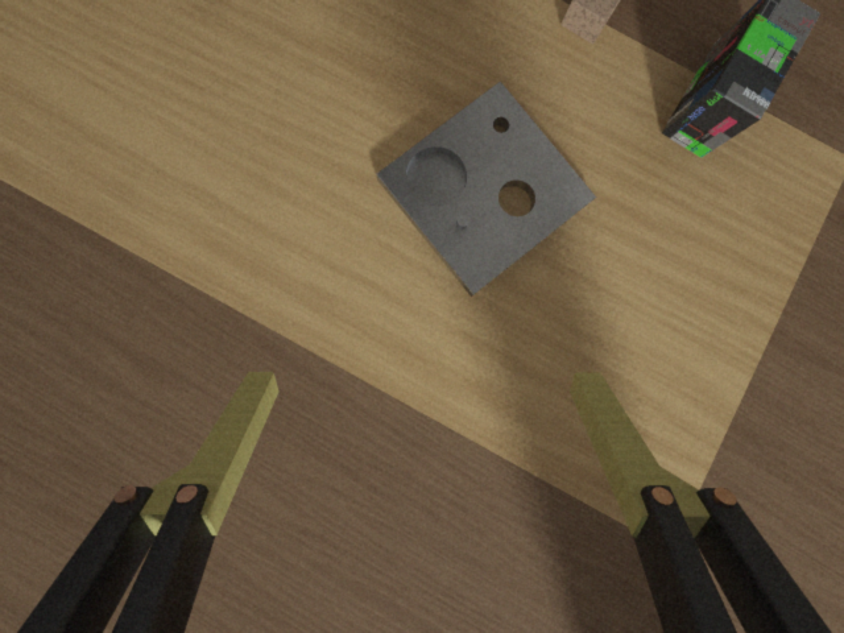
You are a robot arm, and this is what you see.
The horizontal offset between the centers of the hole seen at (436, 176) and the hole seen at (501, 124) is 5.7 centimetres.
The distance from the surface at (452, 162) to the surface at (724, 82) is 16.6 centimetres.
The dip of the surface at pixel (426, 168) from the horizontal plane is 0°.
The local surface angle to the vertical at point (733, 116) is 0°.
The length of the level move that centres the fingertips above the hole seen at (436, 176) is 12.7 centimetres.
